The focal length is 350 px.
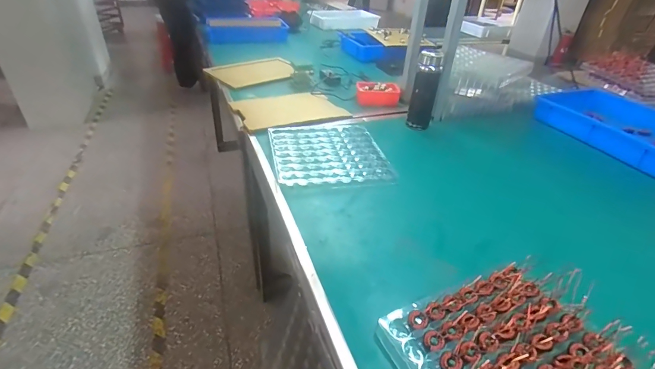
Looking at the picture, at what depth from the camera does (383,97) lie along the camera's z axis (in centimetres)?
123.1

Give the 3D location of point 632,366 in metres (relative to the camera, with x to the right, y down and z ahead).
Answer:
(0.390, 0.233, 0.443)

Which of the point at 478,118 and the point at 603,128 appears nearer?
the point at 603,128

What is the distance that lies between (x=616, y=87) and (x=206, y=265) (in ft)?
5.783

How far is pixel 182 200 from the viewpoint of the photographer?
184.3cm

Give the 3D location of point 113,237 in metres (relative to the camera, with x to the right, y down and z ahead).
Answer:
(-0.995, 0.247, 1.605)

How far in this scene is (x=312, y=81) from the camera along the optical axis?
1370mm

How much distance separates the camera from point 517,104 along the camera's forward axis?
1.221 metres

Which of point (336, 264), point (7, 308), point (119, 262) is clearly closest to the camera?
point (336, 264)

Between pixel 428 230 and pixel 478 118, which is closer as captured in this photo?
pixel 428 230

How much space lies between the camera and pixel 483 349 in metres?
0.463

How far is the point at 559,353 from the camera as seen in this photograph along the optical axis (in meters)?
0.470

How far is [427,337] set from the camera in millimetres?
474

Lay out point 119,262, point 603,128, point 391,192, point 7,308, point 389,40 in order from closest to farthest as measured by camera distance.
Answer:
point 391,192
point 603,128
point 7,308
point 119,262
point 389,40

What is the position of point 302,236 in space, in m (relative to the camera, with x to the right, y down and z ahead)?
(-0.046, 0.097, 0.645)

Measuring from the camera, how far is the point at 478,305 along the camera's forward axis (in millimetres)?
519

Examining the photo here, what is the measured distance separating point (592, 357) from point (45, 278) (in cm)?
173.9

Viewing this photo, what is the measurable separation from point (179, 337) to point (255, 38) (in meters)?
1.500

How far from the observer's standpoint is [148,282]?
1413 millimetres

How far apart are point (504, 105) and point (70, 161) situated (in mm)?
2367

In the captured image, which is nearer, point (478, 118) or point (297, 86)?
point (478, 118)

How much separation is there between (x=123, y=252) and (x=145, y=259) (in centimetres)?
11.1

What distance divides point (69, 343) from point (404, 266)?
122.9 centimetres
